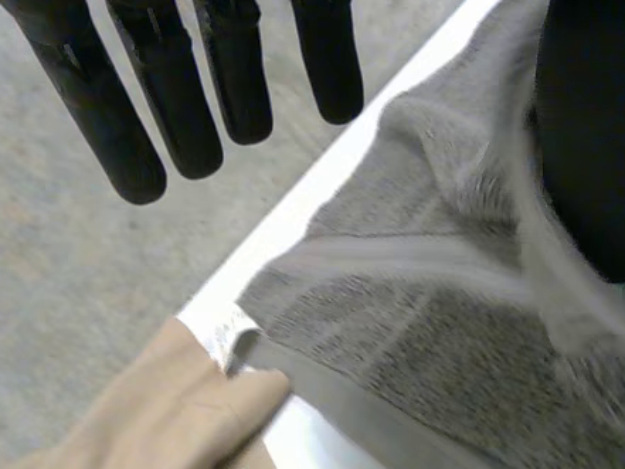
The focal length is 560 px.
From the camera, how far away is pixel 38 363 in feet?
1.875

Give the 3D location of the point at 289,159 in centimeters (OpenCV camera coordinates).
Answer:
(-2.6, -8.8, 65.6)

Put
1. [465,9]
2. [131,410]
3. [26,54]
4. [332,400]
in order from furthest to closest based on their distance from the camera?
1. [465,9]
2. [26,54]
3. [131,410]
4. [332,400]

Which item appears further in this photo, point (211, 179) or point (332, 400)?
point (211, 179)

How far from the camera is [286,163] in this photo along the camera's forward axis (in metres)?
0.655

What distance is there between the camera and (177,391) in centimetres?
35.2

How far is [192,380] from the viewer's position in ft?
1.167

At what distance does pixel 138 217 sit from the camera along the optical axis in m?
0.600

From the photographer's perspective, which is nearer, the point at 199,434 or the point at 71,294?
the point at 199,434

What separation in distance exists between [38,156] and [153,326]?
21.2 centimetres

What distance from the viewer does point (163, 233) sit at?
61.0 centimetres

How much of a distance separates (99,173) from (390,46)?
0.378 meters

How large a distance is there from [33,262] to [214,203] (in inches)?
7.70

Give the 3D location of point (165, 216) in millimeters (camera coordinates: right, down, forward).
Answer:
(-161, -20, 610)

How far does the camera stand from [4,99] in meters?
0.550

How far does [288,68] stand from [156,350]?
385 millimetres

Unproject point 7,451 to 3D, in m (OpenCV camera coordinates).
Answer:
(-0.313, 0.223, 0.565)

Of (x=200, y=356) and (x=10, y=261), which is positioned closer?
(x=200, y=356)

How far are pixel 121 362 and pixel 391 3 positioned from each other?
0.531 m

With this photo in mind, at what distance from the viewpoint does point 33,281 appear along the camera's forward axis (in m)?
0.566

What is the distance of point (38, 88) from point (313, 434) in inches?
19.02

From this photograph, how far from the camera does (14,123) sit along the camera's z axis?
0.554 meters

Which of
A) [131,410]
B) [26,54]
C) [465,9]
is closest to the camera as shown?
[131,410]
